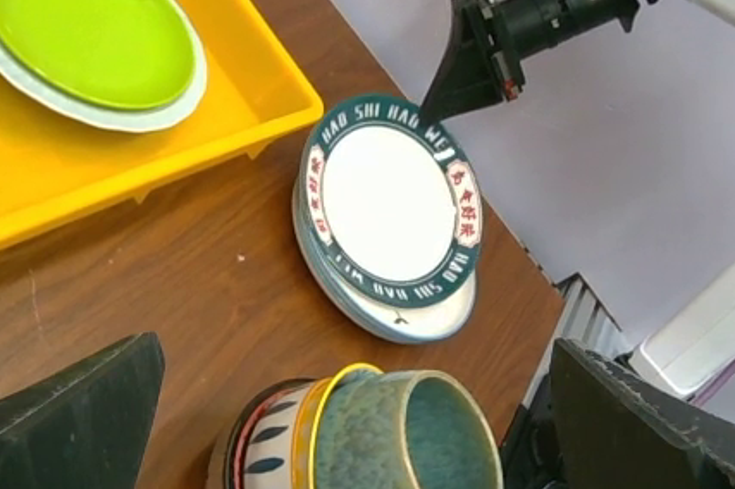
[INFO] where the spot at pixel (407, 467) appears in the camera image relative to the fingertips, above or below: below
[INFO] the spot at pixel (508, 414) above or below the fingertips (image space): below
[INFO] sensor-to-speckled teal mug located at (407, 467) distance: 32.0cm
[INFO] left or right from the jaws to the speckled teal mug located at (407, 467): right
